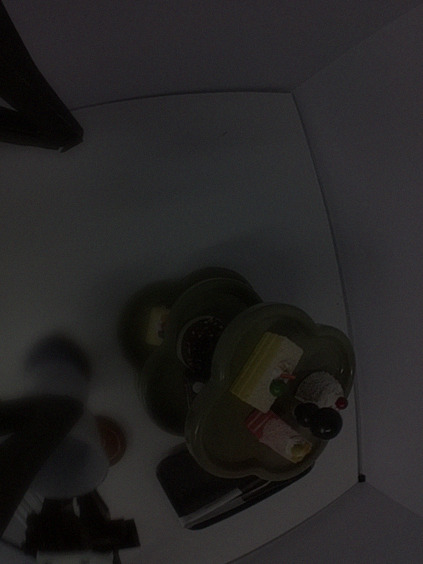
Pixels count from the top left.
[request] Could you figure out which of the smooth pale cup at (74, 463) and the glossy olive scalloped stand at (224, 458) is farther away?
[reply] The glossy olive scalloped stand.
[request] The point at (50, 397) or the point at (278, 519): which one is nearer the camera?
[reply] The point at (50, 397).
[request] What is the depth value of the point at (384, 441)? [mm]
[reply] Approx. 630 millimetres.
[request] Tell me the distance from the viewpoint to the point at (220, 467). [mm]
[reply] Approx. 242 millimetres.
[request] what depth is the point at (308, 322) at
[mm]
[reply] Approx. 281 millimetres.
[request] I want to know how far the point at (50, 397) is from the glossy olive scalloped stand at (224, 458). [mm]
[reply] Approx. 218 millimetres.
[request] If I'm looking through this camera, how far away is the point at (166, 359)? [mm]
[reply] Approx. 344 millimetres.
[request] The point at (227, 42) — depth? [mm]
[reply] Approx. 355 millimetres.
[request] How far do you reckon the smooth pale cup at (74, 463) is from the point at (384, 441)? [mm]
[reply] Approx. 769 millimetres.
